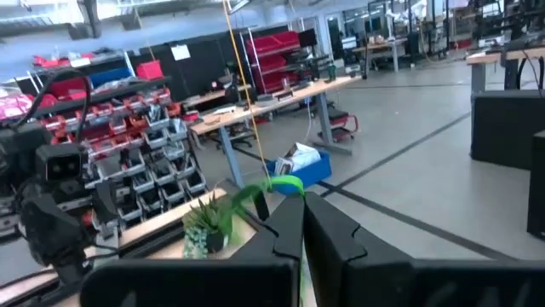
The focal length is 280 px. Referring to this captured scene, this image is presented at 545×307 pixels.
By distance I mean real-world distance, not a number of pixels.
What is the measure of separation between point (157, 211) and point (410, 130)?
8.862 ft

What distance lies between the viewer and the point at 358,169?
255.1 cm

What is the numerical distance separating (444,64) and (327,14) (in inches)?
104.22

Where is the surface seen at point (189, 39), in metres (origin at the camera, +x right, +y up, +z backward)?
(-1.274, 1.731, -4.126)

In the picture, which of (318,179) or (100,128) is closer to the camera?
(100,128)

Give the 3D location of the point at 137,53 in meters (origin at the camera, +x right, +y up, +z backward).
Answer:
(-2.031, 1.509, -4.069)

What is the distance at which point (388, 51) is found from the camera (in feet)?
18.368

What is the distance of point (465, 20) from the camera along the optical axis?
5377 millimetres

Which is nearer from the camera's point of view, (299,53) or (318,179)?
(318,179)

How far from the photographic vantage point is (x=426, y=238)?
1574mm

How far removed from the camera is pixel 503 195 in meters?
1.726

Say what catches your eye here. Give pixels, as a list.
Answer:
- green rubber band [290, 180]

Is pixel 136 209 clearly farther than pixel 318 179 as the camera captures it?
No

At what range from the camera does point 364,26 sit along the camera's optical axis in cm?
511.3

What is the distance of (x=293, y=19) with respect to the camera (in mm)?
4818

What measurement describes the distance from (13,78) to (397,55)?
6.402 m

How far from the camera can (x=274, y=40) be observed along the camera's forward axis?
4.387 metres

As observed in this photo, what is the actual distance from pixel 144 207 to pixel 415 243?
6.213 feet
